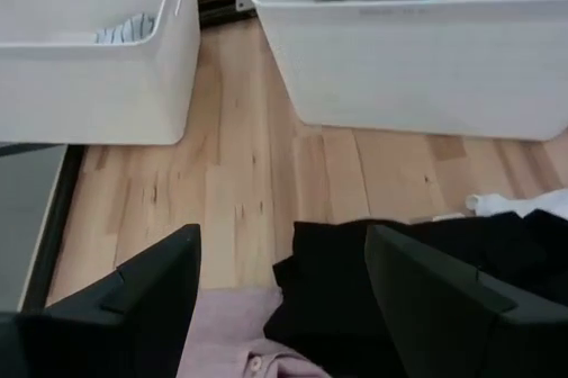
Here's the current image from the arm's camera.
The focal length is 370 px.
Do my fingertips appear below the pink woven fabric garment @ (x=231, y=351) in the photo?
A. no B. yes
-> A.
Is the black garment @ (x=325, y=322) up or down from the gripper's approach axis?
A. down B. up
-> A.
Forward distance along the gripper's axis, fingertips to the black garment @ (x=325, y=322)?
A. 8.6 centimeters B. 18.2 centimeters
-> B.
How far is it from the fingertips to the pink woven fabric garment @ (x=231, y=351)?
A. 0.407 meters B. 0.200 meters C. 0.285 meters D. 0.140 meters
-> C.
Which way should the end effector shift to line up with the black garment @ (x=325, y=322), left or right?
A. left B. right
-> B.
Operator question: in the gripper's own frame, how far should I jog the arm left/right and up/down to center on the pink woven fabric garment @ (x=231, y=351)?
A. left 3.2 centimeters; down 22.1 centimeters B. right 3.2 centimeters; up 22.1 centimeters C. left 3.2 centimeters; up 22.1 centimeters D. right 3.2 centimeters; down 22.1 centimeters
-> A.
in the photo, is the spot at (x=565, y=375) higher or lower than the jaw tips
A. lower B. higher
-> A.
